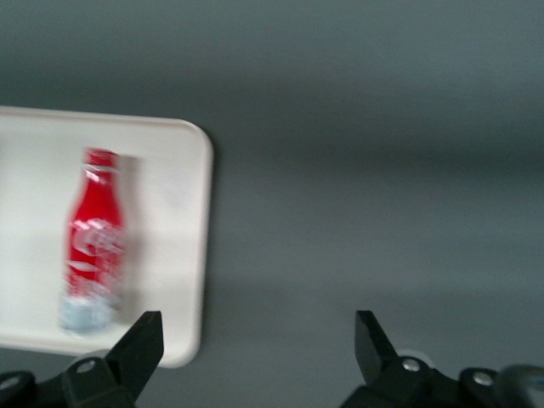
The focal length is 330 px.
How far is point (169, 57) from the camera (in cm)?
36.4
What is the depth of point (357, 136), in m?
0.35
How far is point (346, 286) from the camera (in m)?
0.36
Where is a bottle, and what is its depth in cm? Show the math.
Location: (91, 299)
Edge pixels: (88, 332), (101, 149)
Apparent size = sqrt((101 - 88)**2 + (332 - 149)**2) = 183 px
Real size ~ 18.7 cm
Depth = focal length * real size / apparent size = 330 * 18.7 / 183 = 33.7 cm
